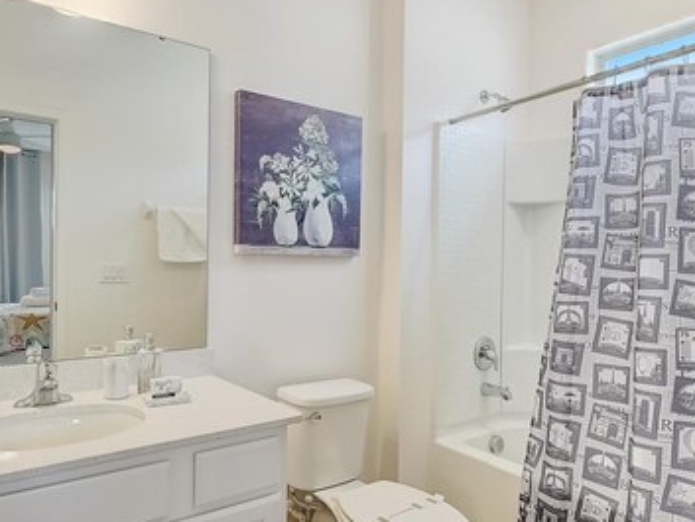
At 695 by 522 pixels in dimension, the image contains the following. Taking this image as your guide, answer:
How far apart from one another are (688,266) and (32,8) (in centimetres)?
207

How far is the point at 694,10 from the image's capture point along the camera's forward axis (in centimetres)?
238

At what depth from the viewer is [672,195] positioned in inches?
67.1

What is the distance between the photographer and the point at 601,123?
188 centimetres

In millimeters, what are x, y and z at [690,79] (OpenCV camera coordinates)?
(1012, -543, 1709)

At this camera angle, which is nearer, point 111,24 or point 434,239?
point 111,24

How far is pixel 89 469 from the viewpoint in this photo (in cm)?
103

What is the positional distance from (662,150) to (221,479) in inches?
64.3

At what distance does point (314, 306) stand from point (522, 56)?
182 centimetres

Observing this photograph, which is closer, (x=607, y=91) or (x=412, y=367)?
(x=607, y=91)

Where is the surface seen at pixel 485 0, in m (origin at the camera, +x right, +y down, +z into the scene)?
(0.65, -1.26, 2.63)

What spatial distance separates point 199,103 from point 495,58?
1.63 meters

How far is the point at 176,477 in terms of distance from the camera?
3.85ft

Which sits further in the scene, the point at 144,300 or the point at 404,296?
the point at 404,296

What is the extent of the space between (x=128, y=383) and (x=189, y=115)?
36.4 inches

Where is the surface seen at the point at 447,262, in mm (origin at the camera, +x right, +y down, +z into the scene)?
(443, 13, 2443)

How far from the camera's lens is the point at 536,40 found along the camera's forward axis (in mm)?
2874

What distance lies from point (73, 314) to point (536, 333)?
7.44ft

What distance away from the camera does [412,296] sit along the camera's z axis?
7.48ft

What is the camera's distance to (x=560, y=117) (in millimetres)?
2767

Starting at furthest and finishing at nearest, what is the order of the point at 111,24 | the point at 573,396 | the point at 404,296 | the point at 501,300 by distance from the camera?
the point at 501,300 > the point at 404,296 > the point at 573,396 > the point at 111,24

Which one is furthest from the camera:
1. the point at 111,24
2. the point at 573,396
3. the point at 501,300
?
the point at 501,300

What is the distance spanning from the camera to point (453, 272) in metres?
2.48
